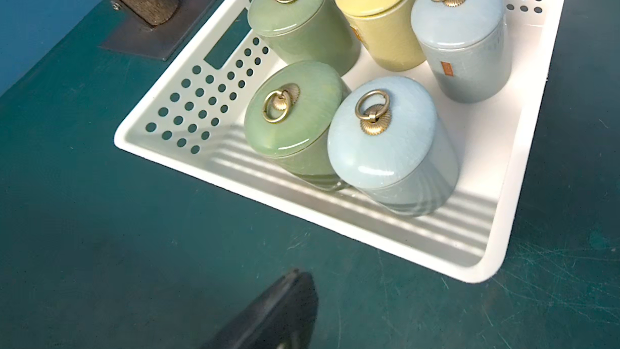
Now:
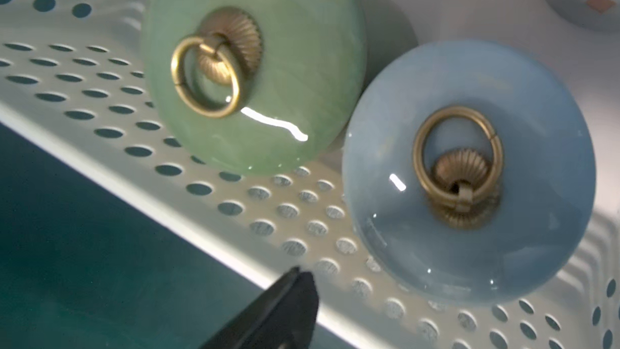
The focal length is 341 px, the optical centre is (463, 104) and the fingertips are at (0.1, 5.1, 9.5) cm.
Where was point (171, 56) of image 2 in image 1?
[263, 100]
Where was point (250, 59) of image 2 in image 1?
[294, 97]
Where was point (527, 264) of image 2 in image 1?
[404, 148]
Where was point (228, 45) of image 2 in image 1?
[287, 92]
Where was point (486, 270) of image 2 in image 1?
[387, 151]
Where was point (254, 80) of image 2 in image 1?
[294, 105]
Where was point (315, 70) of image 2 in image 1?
[319, 98]
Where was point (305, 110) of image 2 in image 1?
[314, 114]
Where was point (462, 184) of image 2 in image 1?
[373, 114]
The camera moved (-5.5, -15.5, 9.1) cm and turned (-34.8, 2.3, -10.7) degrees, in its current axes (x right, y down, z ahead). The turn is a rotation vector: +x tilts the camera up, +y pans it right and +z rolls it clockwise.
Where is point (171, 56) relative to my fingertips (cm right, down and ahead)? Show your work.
Match in image 1: (263, 100)
Lens distortion: small
Corrected for the turn = (263, 100) rotated by (34.8, -2.3, 10.7) degrees = (213, -199)
Shift in y = -199 - 56 = -255 px
Pixels from centre = -199 - 104 = -303 px
Depth = (focal length * move down - pixels from centre * move ahead) / shift = (341 * (-15.5) - (-303) * 9.1) / (-255) = (-5285.5 - (-2757.3)) / (-255) = -2528.2 / (-255) = 9.9 cm
Right of the camera = (x - centre x) * depth / focal length = (171 - 463) * 9.9 / 341 = -8.5 cm
Down from the camera = (y - centre y) * depth / focal length = (56 - 104) * 9.9 / 341 = -1.4 cm
From the fingertips = (right, down, depth) - fingertips = (-8.5, -1.4, 9.9) - (0.1, 5.1, 9.5) = (-8.6, -6.5, 0.4) cm
Is that point where the fingertips would close? no
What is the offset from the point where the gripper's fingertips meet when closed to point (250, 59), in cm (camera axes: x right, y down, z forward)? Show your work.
Match in image 1: (294, 97)
Lens distortion: small
Corrected for the turn = (294, 97) rotated by (34.8, -2.3, 10.7) degrees = (255, -194)
Shift in y = -194 - 59 = -253 px
Pixels from centre = -194 - 104 = -298 px
Depth = (focal length * move down - pixels from centre * move ahead) / shift = (341 * (-15.5) - (-298) * 9.1) / (-253) = (-5285.5 - (-2711.8)) / (-253) = -2573.7 / (-253) = 10.2 cm
Right of the camera = (x - centre x) * depth / focal length = (250 - 463) * 10.2 / 341 = -6.4 cm
Down from the camera = (y - centre y) * depth / focal length = (59 - 104) * 10.2 / 341 = -1.3 cm
From the fingertips = (right, down, depth) - fingertips = (-6.4, -1.3, 10.2) - (0.1, 5.1, 9.5) = (-6.5, -6.4, 0.7) cm
Is that point where the fingertips would close? no
